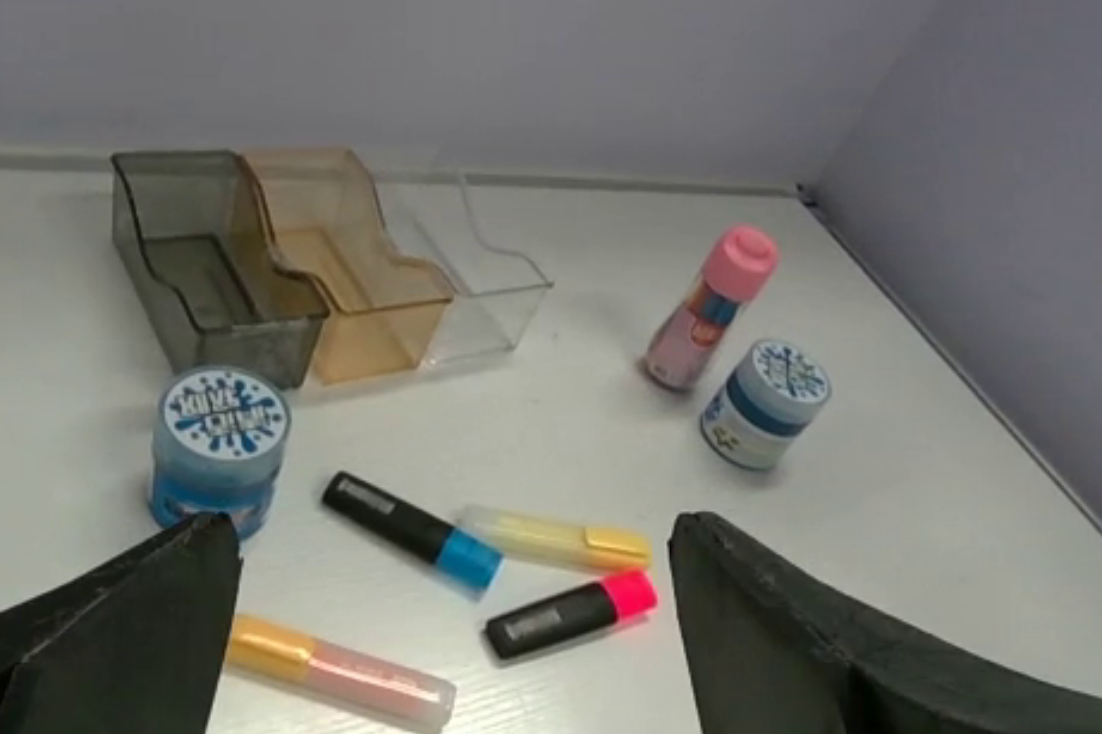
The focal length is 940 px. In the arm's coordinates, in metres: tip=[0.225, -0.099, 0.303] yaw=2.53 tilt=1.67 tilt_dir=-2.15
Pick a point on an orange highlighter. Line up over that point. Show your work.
Orange highlighter: at (338, 668)
Going straight down, the gripper lands: below the picture
Gap right in the picture ≈ 0.026 m
Gap up in the picture ≈ 0.138 m
Picture right, in the arm's axes = (cos(yaw), sin(yaw)) = (cos(2.53), sin(2.53)) = (-0.819, 0.574)
Picture up, in the arm's axes = (-sin(yaw), cos(yaw)) = (-0.574, -0.819)
Move = gap right × picture right + gap up × picture up = 0.026 × (-0.819, 0.574) + 0.138 × (-0.574, -0.819) = (-0.101, -0.098) m
Goal = tip + move = (0.225, -0.099) + (-0.101, -0.098) = (0.124, -0.197) m
Distance to move = √((-0.101)² + (-0.098)²) = 0.141 m
Lined up before moving (within 0.02 m)? 0.141 ≥ 0.02, so no
